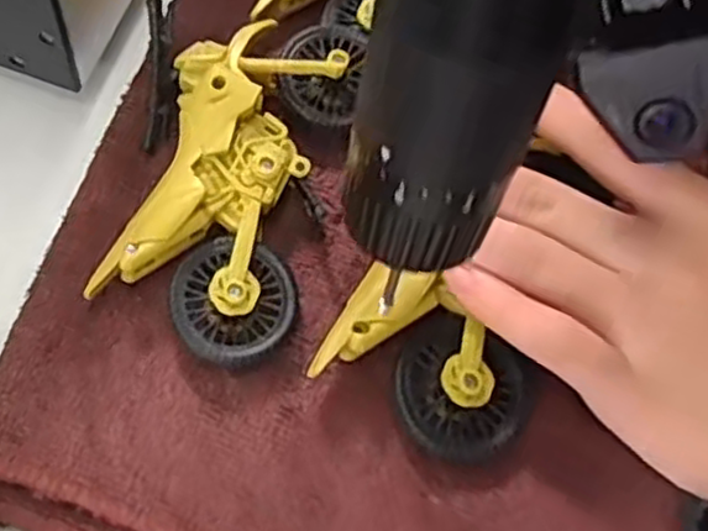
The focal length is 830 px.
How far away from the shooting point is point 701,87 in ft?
0.613

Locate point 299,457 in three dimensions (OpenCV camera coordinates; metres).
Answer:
(-0.017, 0.054, 0.241)

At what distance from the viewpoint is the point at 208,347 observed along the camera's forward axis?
0.238 m

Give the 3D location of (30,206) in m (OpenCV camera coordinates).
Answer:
(-0.108, -0.019, 0.263)

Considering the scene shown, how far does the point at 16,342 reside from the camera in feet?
0.768

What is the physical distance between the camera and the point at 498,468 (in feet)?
0.816

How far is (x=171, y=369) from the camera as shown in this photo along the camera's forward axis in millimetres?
244

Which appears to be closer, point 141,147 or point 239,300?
point 239,300

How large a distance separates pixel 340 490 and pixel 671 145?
124 millimetres

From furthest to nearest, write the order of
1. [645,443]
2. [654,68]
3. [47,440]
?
[645,443], [47,440], [654,68]

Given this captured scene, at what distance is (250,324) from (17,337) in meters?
0.068

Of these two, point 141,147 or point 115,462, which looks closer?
point 115,462

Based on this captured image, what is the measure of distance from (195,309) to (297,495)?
0.059 m

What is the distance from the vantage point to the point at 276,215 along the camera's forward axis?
0.868ft

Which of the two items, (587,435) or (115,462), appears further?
(587,435)

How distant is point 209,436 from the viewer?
9.40 inches

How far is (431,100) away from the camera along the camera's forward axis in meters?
0.158

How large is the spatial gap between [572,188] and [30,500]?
0.175 m

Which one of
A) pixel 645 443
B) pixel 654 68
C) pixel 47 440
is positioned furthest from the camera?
pixel 645 443

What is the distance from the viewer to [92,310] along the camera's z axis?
0.243m

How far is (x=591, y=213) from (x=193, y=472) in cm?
13.3

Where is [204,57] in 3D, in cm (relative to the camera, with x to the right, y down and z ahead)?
(-4.9, -6.7, 25.8)

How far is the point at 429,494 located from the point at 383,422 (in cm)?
2.2
